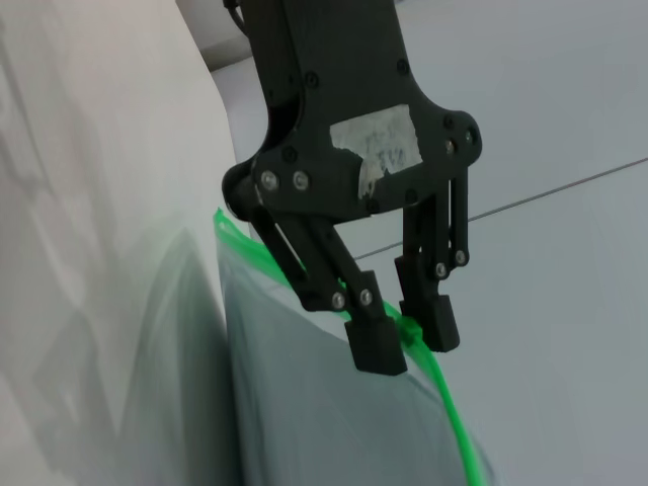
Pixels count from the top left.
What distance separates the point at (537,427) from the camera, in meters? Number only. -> 0.474
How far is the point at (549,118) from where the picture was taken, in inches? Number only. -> 25.2
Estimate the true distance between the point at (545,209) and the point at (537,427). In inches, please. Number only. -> 8.3
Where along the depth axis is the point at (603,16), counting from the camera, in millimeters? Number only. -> 711
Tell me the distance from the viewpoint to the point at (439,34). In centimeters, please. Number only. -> 75.3
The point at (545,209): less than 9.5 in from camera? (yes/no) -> No.
